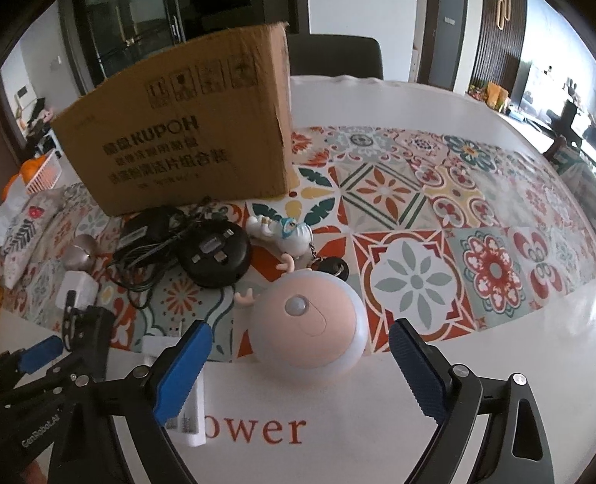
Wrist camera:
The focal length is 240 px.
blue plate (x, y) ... Not in frame.
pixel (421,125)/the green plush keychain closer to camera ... Can't see any green plush keychain.
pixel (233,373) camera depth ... 13.3 cm.
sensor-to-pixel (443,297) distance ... 15.3 cm.
